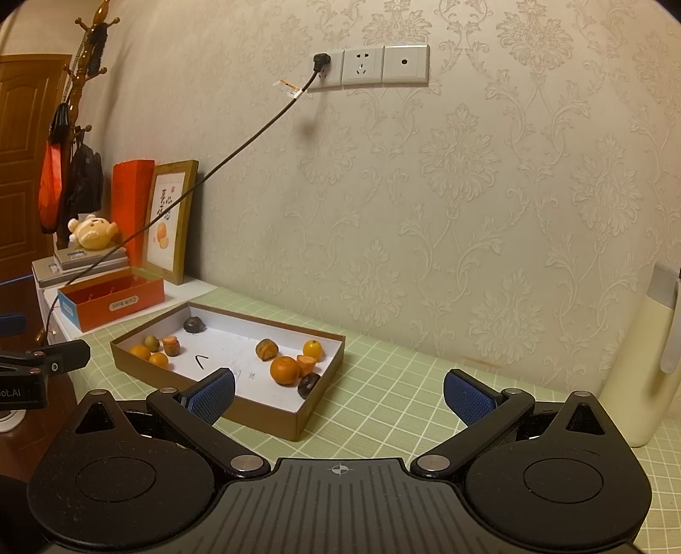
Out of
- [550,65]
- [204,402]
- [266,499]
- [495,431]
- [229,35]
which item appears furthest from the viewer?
[229,35]

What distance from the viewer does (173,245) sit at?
0.81 metres

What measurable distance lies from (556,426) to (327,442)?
328 millimetres

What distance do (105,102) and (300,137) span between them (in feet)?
4.77

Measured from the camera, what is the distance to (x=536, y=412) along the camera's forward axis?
3.03 inches

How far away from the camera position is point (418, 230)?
0.55 m

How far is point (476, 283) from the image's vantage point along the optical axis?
51.9 centimetres

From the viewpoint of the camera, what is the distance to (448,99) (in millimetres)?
458

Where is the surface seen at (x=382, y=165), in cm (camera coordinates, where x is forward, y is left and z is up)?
(55.2, -7.5, 23.4)

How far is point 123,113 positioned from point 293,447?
151.2 centimetres

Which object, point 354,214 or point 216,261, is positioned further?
point 216,261

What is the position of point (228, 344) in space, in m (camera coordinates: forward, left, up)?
(0.536, 0.201, -0.091)

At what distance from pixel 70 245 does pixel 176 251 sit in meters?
0.53

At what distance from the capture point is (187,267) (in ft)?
2.99

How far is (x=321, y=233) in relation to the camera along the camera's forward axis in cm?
64.9

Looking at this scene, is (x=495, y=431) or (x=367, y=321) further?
(x=367, y=321)

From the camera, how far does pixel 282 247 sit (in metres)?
0.71

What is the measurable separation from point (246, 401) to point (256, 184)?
0.54 metres

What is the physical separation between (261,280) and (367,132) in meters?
0.42

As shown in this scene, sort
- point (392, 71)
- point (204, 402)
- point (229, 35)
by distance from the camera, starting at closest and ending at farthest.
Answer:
point (204, 402) → point (392, 71) → point (229, 35)

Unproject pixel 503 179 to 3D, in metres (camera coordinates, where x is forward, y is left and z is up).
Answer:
(0.453, -0.266, 0.186)

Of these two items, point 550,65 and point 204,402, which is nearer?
point 204,402

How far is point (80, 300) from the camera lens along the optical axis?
0.60m
